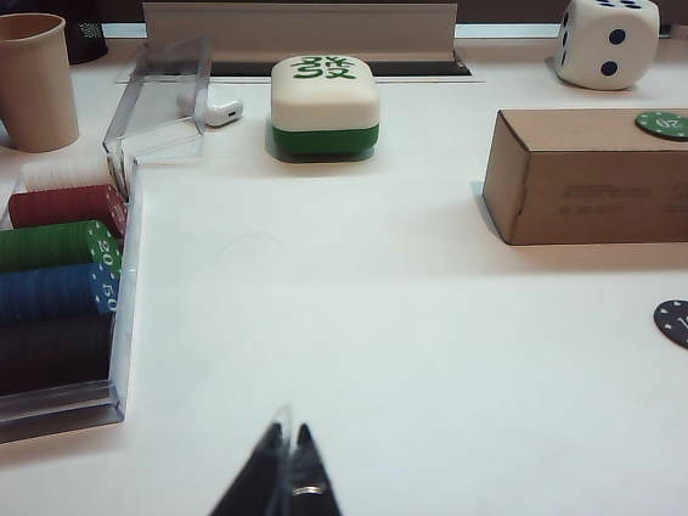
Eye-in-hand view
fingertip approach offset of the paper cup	34.8 cm.
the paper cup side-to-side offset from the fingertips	22.9 cm to the left.
